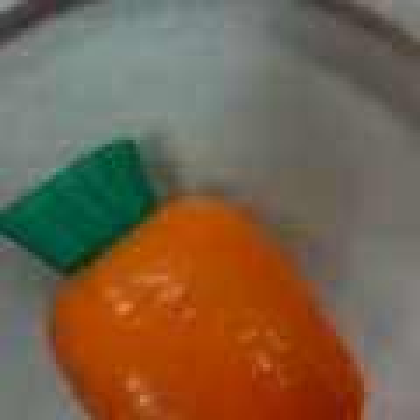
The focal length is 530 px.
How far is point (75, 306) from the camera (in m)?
0.066
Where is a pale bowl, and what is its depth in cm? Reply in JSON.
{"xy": [288, 113], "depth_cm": 8.3}
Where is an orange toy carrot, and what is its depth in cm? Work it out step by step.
Pixel: (201, 306)
Edge pixels: (72, 381), (273, 255)
Size in pixels = √((273 − 72)² + (381 − 255)²) = 237 px
Physical size ≈ 3.0 cm
Distance from the camera = focal length × physical size ÷ size in pixels = 530 × 3.0 ÷ 237 = 6.7 cm
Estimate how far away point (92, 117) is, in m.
0.083
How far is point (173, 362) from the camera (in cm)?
6.3
